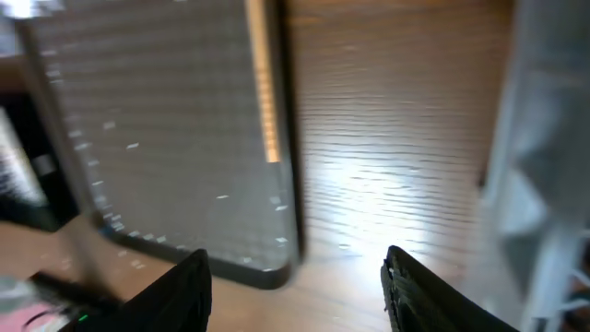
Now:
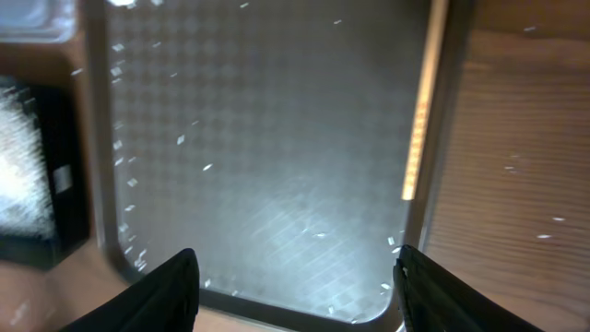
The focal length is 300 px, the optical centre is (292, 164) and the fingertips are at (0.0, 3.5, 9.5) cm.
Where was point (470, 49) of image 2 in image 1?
[296, 4]
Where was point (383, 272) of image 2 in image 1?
[274, 228]
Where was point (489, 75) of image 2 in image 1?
[320, 29]
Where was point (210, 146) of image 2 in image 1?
[131, 127]
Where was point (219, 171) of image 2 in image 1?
[142, 147]
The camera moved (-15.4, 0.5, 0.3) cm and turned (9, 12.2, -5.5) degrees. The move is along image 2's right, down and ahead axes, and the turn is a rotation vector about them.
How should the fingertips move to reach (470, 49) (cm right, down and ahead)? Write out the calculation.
Match in image 1: (296, 4)
Lens distortion: small
Corrected for the turn = (296, 4) rotated by (-9, -12.2, 5.5) degrees = (246, 57)
Disparity in x = 246 − 470 = -224 px
Pixels from centre = 246 − 292 = -46 px
Depth = (focal length × move right − pixels from centre × move ahead) ÷ disparity = (300 × (-15.4) − (-46) × 0.3) ÷ (-224) = (-4620 − (-13.8)) ÷ (-224) = -4606.2 ÷ (-224) = 20.6 cm
Right of the camera ≈ 12.4 cm
Down from the camera ≈ -8.0 cm
From the fingertips = (right, down, depth) − fingertips = (12.4, -8.0, 20.6) − (0.0, 3.5, 9.5) = (12.4, -11.5, 11.1) cm
Would the fingertips close on that exact spot? no
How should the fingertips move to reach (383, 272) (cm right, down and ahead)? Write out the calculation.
Match in image 1: (274, 228)
Lens distortion: small
Corrected for the turn = (274, 228) rotated by (-9, -12.2, 5.5) degrees = (196, 278)
Disparity in x = 196 − 383 = -187 px
Pixels from centre = 196 − 292 = -96 px
Depth = (focal length × move right − pixels from centre × move ahead) ÷ disparity = (300 × (-15.4) − (-96) × 0.3) ÷ (-187) = (-4620 − (-28.8)) ÷ (-187) = -4591.2 ÷ (-187) = 24.6 cm
Right of the camera = (x − centre x) × depth ÷ focal length = (383 − 292) × 24.6 ÷ 300 = 7.5 cm
Down from the camera = (y − centre y) × depth ÷ focal length = (272 − 164) × 24.6 ÷ 300 = 8.9 cm
From the fingertips = (right, down, depth) − fingertips = (7.5, 8.9, 24.6) − (0.0, 3.5, 9.5) = (7.5, 5.4, 15.1) cm
Would the fingertips close on that exact spot? no
